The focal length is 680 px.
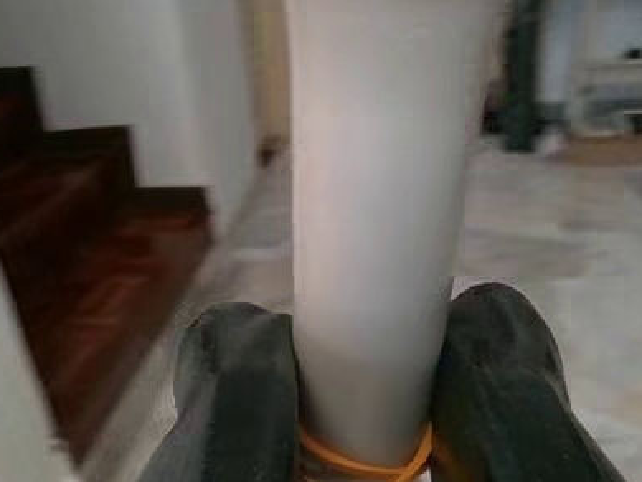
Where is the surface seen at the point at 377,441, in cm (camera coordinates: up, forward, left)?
(-2.6, 8.6, -0.7)

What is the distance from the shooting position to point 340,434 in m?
0.09

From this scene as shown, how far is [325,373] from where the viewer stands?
82 mm

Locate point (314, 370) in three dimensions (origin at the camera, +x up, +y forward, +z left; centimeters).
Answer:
(-1.6, 8.3, 0.1)

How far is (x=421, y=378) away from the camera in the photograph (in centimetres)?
8.4

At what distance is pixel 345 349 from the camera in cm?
8.0

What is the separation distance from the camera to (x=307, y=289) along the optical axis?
0.08 metres

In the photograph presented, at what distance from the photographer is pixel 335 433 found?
3.36 inches

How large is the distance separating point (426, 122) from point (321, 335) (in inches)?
1.11

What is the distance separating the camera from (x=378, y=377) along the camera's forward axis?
8.1 centimetres

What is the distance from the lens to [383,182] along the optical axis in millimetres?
70

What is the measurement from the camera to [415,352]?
0.266 ft

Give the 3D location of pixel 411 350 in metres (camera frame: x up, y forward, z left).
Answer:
(-0.013, 0.081, -0.011)
